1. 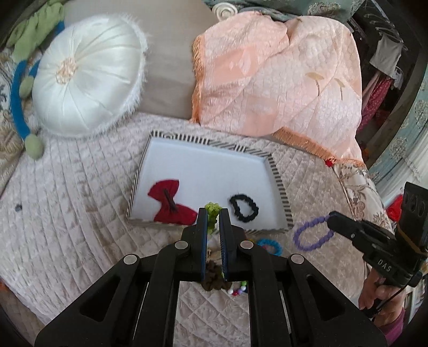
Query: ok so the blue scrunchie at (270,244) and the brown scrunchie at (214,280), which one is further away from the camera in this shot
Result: Looks like the blue scrunchie.
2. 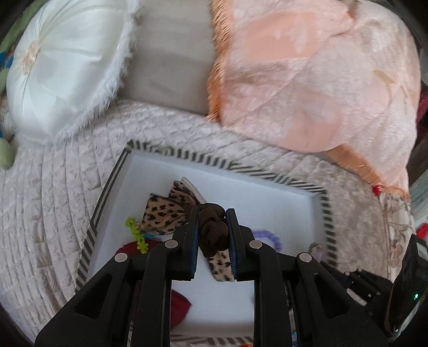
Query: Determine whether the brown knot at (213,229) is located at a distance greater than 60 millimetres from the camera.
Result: Yes
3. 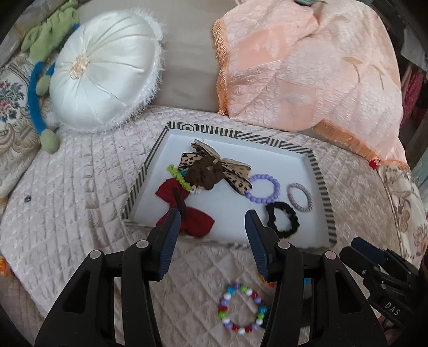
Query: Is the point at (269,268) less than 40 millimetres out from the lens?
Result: No
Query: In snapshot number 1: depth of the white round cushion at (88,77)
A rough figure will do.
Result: Depth: 259 millimetres.
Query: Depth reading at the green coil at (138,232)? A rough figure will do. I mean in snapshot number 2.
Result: It's about 167 millimetres away.
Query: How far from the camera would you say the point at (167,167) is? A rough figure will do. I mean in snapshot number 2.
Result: 235 millimetres, roughly.
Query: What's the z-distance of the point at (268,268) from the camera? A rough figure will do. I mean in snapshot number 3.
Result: Estimated at 65 millimetres.
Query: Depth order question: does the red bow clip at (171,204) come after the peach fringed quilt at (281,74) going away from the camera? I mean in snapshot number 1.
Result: No
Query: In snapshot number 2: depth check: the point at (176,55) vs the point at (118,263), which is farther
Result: The point at (176,55) is deeper.
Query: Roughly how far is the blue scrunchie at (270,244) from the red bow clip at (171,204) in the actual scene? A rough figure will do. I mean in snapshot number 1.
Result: That's roughly 218 millimetres.
